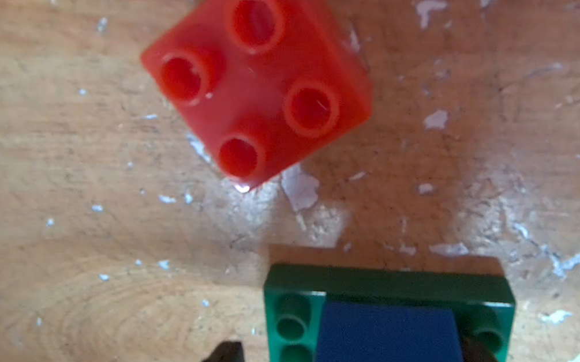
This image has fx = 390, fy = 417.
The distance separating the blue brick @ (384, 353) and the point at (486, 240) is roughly 3.8 centimetres.
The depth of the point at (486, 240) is 9.6 centimetres.
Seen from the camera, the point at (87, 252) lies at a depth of 12.6 centimetres.
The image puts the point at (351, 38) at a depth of 8.2 centimetres.
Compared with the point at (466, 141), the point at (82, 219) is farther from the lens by 3.5 centimetres.
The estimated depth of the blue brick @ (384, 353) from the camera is 8.5 centimetres.
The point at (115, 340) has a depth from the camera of 14.1 centimetres.
